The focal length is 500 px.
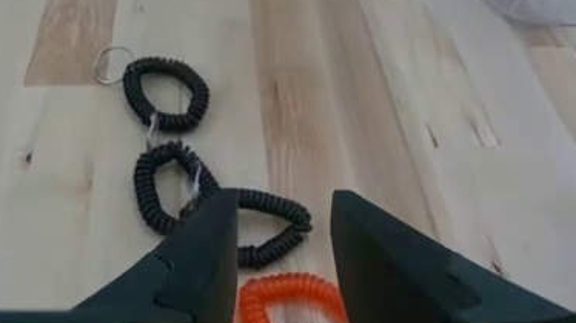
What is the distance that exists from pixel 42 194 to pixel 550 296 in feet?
0.773

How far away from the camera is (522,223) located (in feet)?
0.845

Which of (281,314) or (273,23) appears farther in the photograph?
(273,23)

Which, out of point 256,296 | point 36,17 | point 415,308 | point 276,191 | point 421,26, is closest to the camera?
point 415,308

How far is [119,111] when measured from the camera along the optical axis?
26.0 cm

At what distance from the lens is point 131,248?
22.1 cm

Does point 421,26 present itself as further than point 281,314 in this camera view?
Yes

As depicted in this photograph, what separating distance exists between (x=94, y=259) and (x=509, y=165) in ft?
0.699

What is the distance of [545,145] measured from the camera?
11.32 inches

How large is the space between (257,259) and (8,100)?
0.521 ft

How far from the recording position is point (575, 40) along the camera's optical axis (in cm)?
34.2

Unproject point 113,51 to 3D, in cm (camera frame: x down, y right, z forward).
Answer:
(-6.5, -10.3, 28.4)

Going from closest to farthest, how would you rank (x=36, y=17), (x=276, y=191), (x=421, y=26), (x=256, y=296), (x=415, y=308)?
(x=415, y=308)
(x=256, y=296)
(x=276, y=191)
(x=36, y=17)
(x=421, y=26)

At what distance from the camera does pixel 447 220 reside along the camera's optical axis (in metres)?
0.252

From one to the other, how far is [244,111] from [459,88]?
0.129 meters

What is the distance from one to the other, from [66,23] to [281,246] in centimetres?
19.2

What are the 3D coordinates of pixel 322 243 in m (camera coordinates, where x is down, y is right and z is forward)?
(0.037, 0.015, 0.236)

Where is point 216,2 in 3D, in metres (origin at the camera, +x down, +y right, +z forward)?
(-0.105, -0.047, 0.320)

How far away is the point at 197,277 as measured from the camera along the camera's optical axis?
2.66 inches

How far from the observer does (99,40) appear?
0.941ft

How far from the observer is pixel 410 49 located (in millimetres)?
317

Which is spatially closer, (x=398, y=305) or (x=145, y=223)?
(x=398, y=305)

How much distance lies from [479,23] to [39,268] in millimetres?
302
